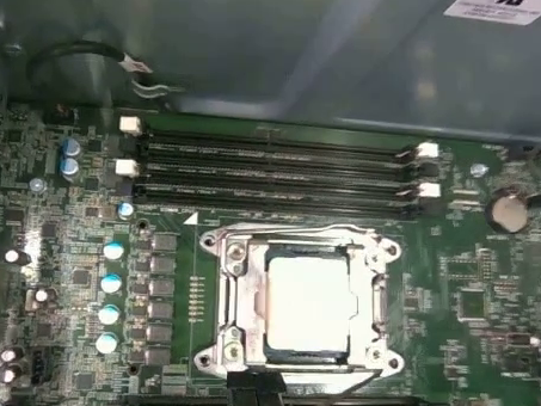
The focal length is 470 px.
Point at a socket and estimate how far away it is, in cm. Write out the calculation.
Pixel: (305, 301)
Edge pixels: (298, 383), (300, 225)
Size in the image = sqrt((300 - 298)^2 + (383 - 225)^2) = 158 px
Physical size ≈ 7.6 cm
Depth = focal length * physical size / size in the image = 470 * 7.6 / 158 = 22.6 cm
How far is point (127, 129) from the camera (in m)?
0.216
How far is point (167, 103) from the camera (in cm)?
23.4
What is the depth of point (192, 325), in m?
0.224
